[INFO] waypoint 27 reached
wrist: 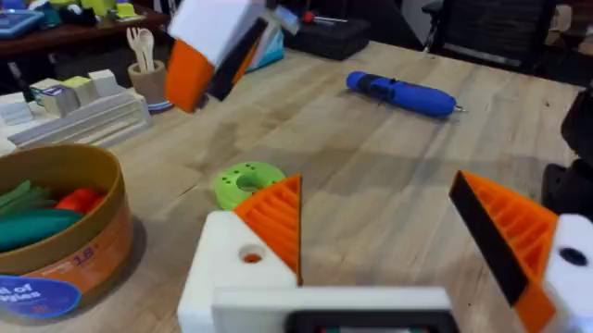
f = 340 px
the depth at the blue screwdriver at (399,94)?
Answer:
roughly 60.3 cm
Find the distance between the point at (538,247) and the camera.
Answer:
roughly 11.6 cm
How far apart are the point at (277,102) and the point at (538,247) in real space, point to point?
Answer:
roughly 54.5 cm
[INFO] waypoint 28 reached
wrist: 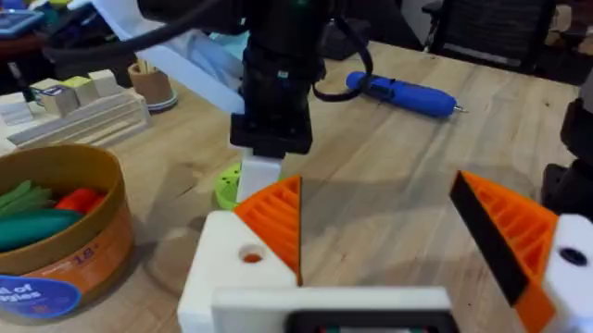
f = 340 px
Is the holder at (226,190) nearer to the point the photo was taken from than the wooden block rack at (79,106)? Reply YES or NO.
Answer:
YES
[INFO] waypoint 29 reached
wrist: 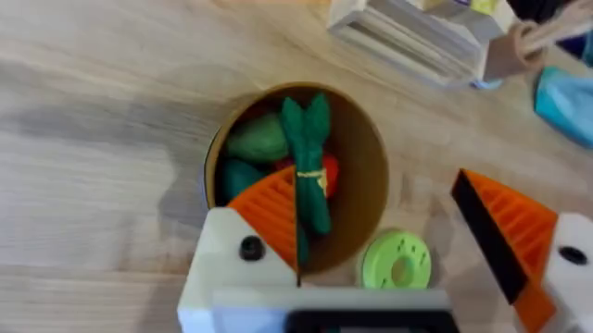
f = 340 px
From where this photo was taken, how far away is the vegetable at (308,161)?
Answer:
roughly 23.0 cm
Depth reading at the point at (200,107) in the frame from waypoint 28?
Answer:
roughly 59.9 cm
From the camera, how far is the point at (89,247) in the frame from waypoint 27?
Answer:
roughly 26.4 cm
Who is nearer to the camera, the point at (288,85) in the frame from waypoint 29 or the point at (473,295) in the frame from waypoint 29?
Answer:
the point at (288,85) in the frame from waypoint 29
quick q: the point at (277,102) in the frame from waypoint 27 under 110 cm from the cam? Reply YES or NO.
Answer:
YES
